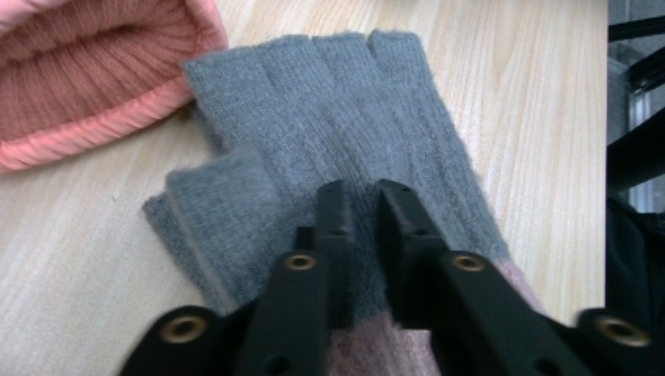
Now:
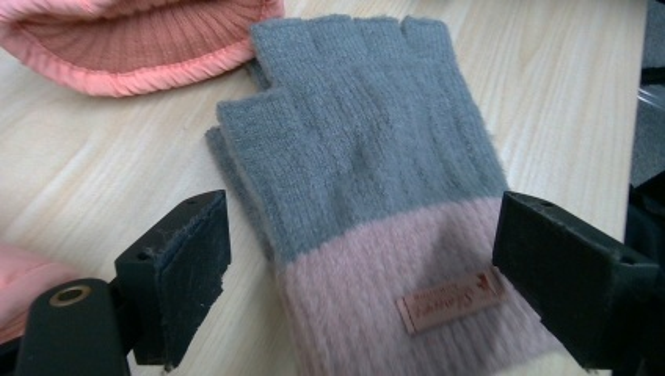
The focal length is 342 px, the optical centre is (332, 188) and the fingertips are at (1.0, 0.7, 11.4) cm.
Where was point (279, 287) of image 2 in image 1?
out of view
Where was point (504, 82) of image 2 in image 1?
[481, 96]
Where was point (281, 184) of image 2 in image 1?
[258, 279]
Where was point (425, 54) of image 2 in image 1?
[400, 77]
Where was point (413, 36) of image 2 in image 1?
[384, 56]
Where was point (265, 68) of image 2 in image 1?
[212, 119]
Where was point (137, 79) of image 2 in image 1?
[32, 146]
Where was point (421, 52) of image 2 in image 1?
[395, 76]
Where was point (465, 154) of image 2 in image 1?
[450, 209]
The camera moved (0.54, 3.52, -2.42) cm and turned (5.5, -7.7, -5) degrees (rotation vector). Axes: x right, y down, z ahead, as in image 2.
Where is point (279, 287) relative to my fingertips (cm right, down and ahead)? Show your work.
In image 1: out of view, so can't triangulate
Depth by eye ≈ 12.1 cm
Right of the camera = (x - centre x) * depth / focal length = (279 - 332) * 12.1 / 342 = -1.9 cm
Down from the camera = (y - centre y) * depth / focal length = (287 - 188) * 12.1 / 342 = 3.5 cm
Offset = (right, down, depth) - fingertips = (-1.9, 3.5, 12.1) - (1.0, 0.7, 11.4) = (-2.9, 2.8, 0.7) cm
Between the fingers? no
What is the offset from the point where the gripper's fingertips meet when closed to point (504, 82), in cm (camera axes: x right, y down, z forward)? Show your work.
In image 1: (481, 96)
Lens distortion: small
Without the rotation = (481, 96) rotated by (-5.5, 7.7, 5) degrees = (542, 141)
Shift in y = 141 - 82 = 59 px
Pixels from centre = 141 - 188 = -47 px
Depth = (focal length * move down - pixels from centre * move ahead) / shift = (342 * 3.52 - (-47) * (-2.42)) / 59 = (1203.84 - 113.74) / 59 = 1090.1 / 59 = 18.5 cm
Right of the camera = (x - centre x) * depth / focal length = (504 - 332) * 18.5 / 342 = 9.3 cm
Down from the camera = (y - centre y) * depth / focal length = (82 - 188) * 18.5 / 342 = -5.7 cm
Offset = (right, down, depth) - fingertips = (9.3, -5.7, 18.5) - (1.0, 0.7, 11.4) = (8.3, -6.4, 7.1) cm
Between the fingers? no
